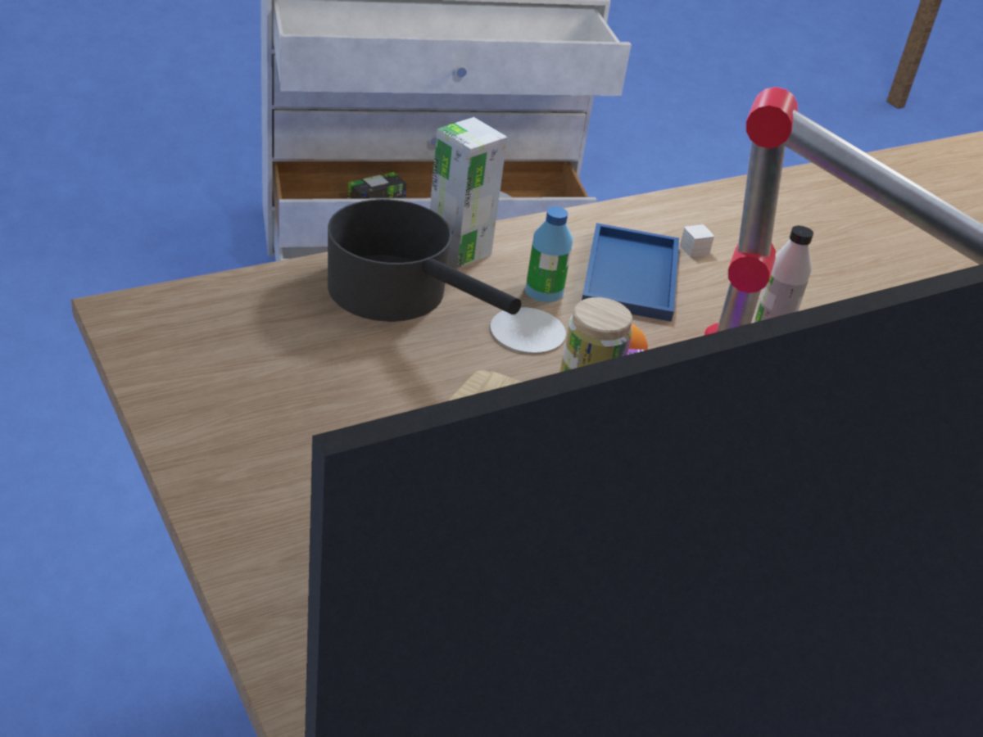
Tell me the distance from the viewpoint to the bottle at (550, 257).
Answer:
1.64 m.
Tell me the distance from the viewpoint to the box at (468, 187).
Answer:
1.65 m.
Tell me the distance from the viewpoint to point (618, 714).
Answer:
1.08 m.
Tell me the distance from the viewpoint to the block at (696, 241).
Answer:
1.81 m.
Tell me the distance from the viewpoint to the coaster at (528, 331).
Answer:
1.62 m.
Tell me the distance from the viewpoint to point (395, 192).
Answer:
3.10 m.
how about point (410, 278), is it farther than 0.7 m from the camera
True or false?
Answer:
True.
